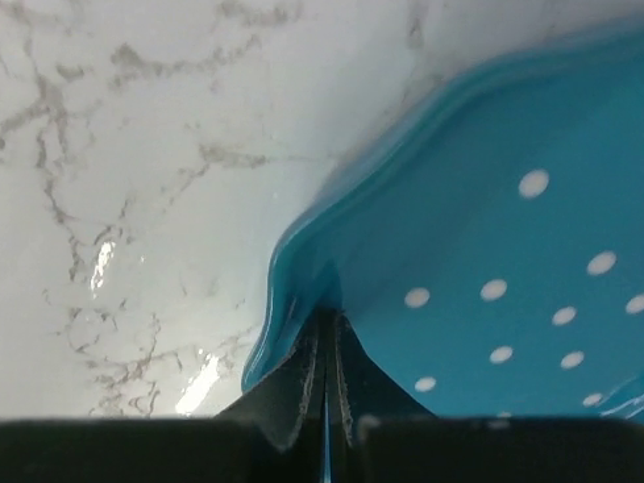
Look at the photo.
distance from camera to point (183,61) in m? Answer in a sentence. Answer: Point (183,61) is at a depth of 0.110 m.
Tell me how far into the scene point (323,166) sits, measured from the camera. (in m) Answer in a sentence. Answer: Point (323,166) sits 0.129 m from the camera.
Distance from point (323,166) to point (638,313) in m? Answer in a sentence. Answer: The estimated distance from point (323,166) to point (638,313) is 0.118 m.
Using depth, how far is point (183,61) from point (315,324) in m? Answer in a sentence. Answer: Point (183,61) and point (315,324) sit about 0.071 m from each other.
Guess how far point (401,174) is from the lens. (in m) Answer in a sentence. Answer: The depth at point (401,174) is 0.123 m.
